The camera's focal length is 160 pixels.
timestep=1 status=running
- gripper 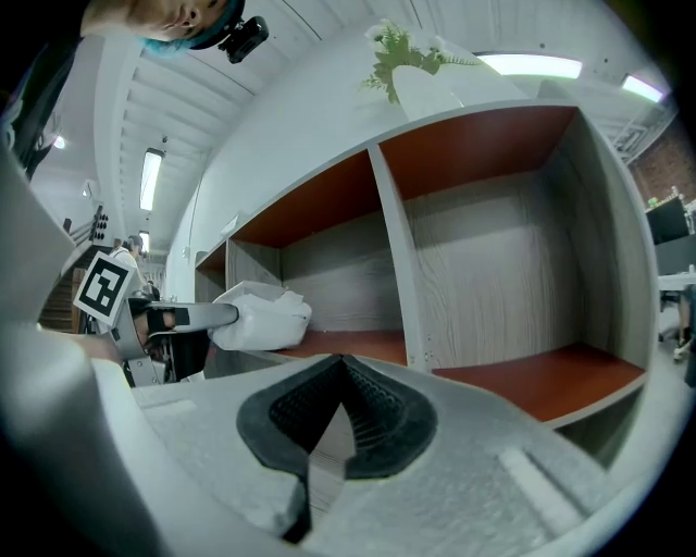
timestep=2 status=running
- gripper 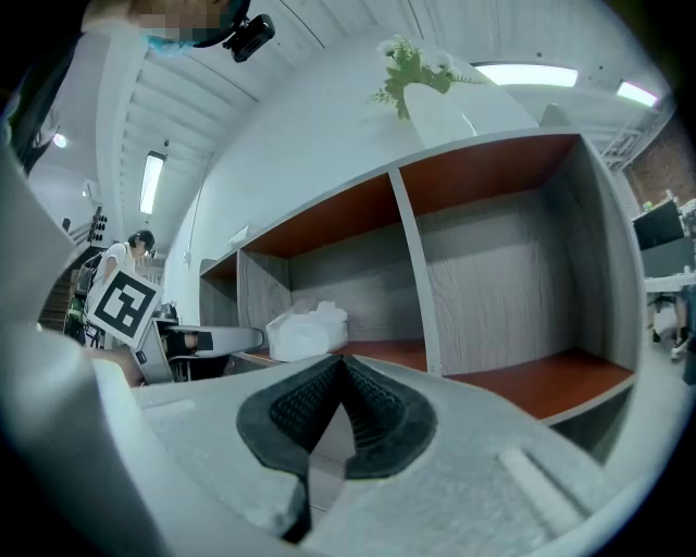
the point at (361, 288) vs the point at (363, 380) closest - the point at (363, 380)
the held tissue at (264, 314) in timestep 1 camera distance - 7.3 inches
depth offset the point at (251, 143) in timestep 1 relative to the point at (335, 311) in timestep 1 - 10.8 inches
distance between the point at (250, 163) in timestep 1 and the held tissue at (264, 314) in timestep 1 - 27.2 inches
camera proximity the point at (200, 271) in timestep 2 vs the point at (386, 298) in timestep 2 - the point at (386, 298) in timestep 2
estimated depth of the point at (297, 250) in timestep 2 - 13.8 inches
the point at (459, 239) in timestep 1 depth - 8.1 inches
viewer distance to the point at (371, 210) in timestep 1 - 10.6 inches
